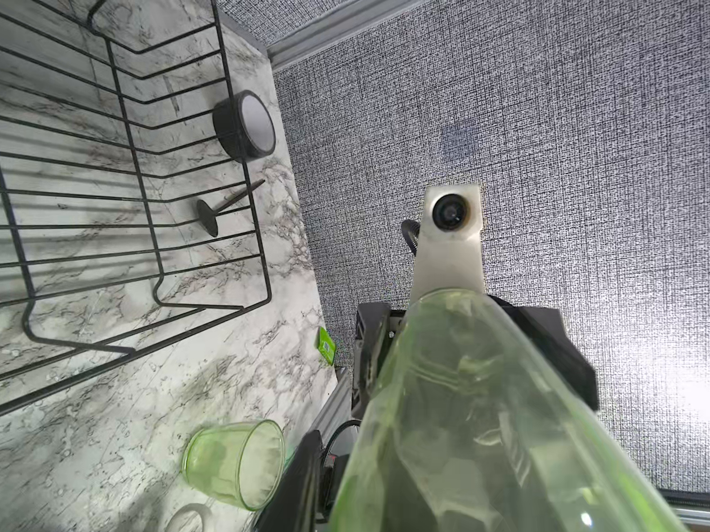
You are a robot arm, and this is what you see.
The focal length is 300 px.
<question>In the camera image, which side of the cup is the hand on: right or left?</question>
<answer>Right.</answer>
<question>Toward which side of the photo does the handle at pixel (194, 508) have to be moved to sit in line with the gripper?</question>
<answer>Right.</answer>
<question>In which vertical direction, as seen in the image, should the gripper move to get closer to the handle?</question>
<answer>Down.</answer>
